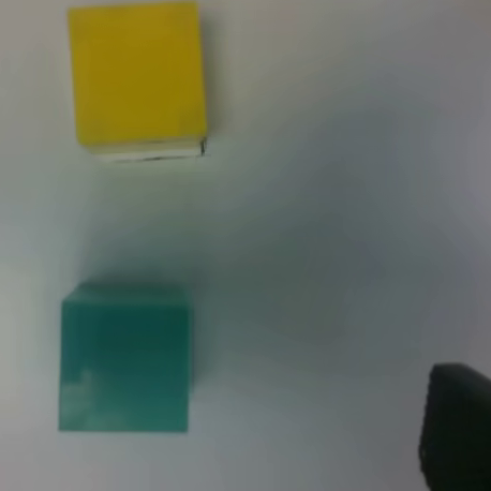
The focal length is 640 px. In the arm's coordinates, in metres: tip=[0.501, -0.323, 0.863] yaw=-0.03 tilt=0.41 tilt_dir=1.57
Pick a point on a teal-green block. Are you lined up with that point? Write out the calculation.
Teal-green block: at (123, 356)
Spot straight below the gripper: (175, 349)
Gap right in the picture ≈ -0.015 m
Gap up in the picture ≈ -0.001 m
Picture right, in the arm's axes = (cos(yaw), sin(yaw)) = (cos(-0.03), sin(-0.03)) = (1.000, -0.030)
Picture up, in the arm's axes = (-sin(yaw), cos(yaw)) = (0.030, 1.000)
Move = gap right × picture right + gap up × picture up = -0.015 × (1.000, -0.030) + (-0.001) × (0.030, 1.000) = (-0.015, -0.001) m
New position = tip + move = (0.501, -0.323) + (-0.015, -0.001) = (0.486, -0.324) m
Distance to move = √((-0.015)² + (-0.001)²) = 0.015 m
Lined up (within 0.02 m)? 0.015 < 0.02, so yes
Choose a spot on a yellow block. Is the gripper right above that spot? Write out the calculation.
Yellow block: at (136, 76)
Spot straight below the gripper: (175, 349)
Gap right in the picture ≈ -0.010 m
Gap up in the picture ≈ 0.082 m
Picture right, in the arm's axes = (cos(yaw), sin(yaw)) = (cos(-0.03), sin(-0.03)) = (1.000, -0.030)
Picture up, in the arm's axes = (-sin(yaw), cos(yaw)) = (0.030, 1.000)
Move = gap right × picture right + gap up × picture up = -0.010 × (1.000, -0.030) + 0.082 × (0.030, 1.000) = (-0.008, 0.082) m
New position = tip + move = (0.501, -0.323) + (-0.008, 0.082) = (0.493, -0.241) m
Distance to move = √((-0.008)² + 0.082²) = 0.082 m
Lined up (within 0.02 m)? 0.082 ≥ 0.02, so no
